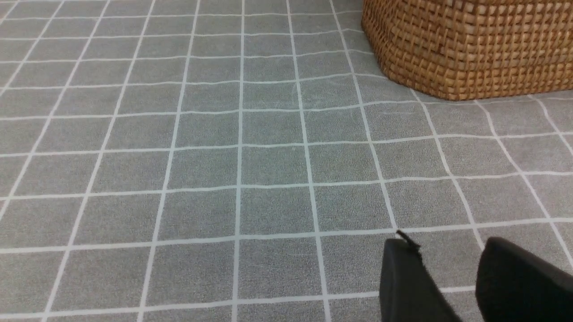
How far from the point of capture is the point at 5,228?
0.765 feet

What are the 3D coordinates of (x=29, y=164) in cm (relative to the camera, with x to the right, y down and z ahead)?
(-17.1, -0.1, 26.9)

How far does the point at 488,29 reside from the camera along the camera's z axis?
28.8cm

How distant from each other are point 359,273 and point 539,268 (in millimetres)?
131

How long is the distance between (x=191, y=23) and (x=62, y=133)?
180mm

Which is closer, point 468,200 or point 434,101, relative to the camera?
point 468,200

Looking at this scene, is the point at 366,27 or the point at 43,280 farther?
the point at 366,27

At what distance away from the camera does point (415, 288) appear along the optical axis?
8.6 cm

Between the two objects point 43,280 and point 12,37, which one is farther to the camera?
point 12,37

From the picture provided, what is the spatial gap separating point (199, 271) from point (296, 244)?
0.055 meters

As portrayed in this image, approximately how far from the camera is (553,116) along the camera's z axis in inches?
12.60

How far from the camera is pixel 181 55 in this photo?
368mm

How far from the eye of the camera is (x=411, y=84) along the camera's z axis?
333 mm

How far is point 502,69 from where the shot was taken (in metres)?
0.314

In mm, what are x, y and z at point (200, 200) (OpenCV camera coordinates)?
(-55, 22, 252)

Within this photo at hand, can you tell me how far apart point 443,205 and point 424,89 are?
0.116 m

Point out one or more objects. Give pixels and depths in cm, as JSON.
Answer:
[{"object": "wicker basket", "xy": [469, 44], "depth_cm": 29.5}]

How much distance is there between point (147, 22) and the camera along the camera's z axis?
41.0 cm
